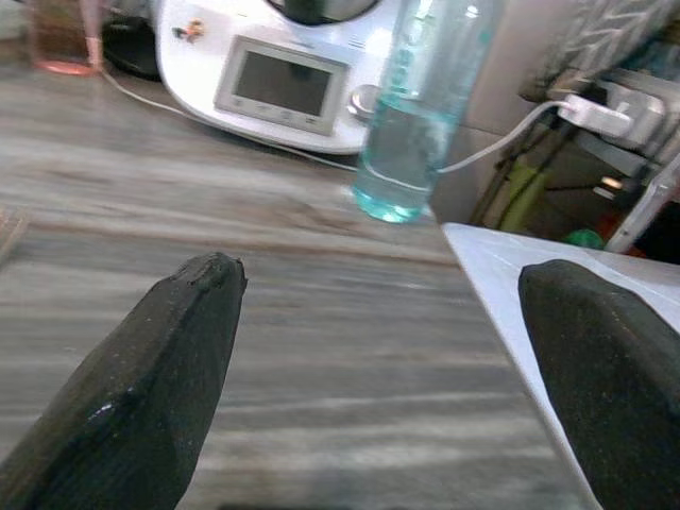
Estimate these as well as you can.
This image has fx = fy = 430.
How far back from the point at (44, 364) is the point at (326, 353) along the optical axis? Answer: 39 mm
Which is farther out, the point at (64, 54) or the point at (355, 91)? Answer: the point at (64, 54)
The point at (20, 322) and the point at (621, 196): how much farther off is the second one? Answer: 288 mm
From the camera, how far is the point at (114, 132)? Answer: 386 mm
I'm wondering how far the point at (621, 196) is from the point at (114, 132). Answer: 525 mm
